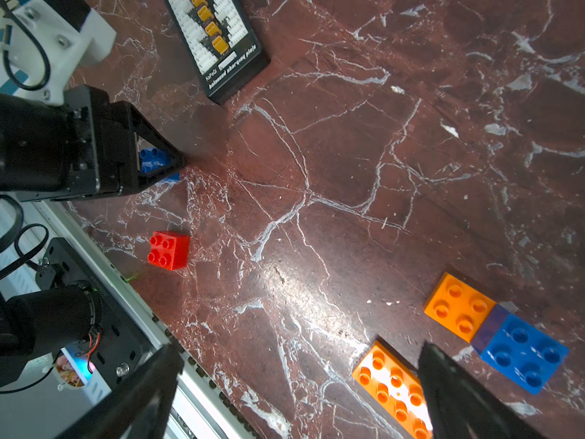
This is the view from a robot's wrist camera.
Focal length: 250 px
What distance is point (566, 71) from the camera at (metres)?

About 0.157 metres.

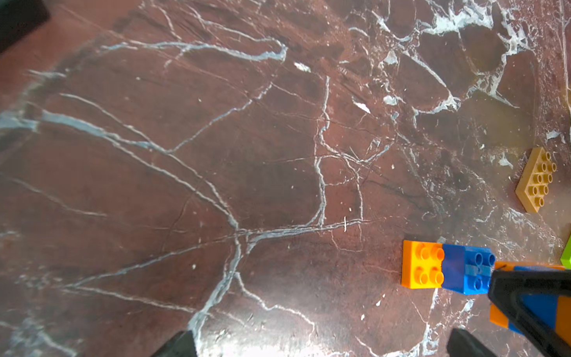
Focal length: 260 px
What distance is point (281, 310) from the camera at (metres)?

About 0.151 metres.

